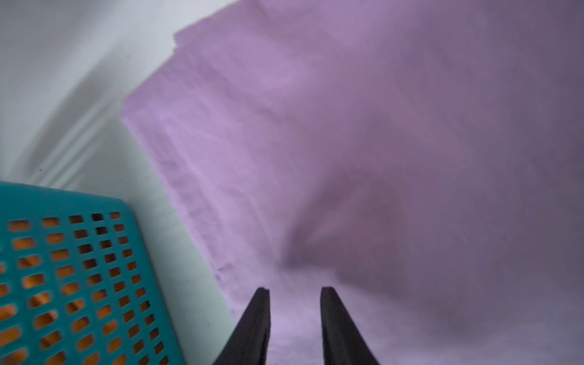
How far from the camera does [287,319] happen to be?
0.380 ft

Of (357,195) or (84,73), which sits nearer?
(357,195)

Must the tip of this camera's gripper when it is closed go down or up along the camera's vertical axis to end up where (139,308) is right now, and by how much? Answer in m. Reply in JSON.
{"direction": "down", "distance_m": 0.043}

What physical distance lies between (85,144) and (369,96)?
27.9 cm

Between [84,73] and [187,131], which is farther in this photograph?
[84,73]

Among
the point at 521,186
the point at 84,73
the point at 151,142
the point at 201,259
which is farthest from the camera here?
the point at 84,73

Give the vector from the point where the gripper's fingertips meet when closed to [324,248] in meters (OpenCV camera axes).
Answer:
(0.017, -0.017, 0.013)

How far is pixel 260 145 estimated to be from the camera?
107mm

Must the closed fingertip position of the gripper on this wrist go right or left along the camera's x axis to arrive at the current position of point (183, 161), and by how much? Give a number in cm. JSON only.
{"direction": "left", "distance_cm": 6.0}

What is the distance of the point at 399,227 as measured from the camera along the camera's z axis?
0.333ft

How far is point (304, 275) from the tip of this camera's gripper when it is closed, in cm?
1.8

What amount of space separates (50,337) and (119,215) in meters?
0.084

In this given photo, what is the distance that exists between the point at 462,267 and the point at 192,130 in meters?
0.148

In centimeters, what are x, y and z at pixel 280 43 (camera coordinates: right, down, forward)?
(-0.5, -6.2, 10.0)

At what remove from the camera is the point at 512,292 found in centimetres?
9.0

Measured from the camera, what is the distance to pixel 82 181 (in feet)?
0.714

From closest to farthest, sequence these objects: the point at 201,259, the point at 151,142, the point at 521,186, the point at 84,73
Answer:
the point at 521,186 → the point at 151,142 → the point at 201,259 → the point at 84,73

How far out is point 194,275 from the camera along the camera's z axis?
0.173 metres

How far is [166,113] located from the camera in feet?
0.357

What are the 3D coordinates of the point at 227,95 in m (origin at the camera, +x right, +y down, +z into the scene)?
(-0.032, -0.041, 0.105)

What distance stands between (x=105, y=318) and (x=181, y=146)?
0.128 meters

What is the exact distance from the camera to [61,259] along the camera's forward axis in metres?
0.132

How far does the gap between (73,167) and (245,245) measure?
0.240 meters

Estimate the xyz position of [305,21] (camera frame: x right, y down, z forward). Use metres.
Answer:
(0.007, -0.071, 0.097)

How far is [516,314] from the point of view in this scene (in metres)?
0.090

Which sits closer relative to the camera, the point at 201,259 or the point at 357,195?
the point at 357,195

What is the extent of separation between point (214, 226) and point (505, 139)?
5.83 inches
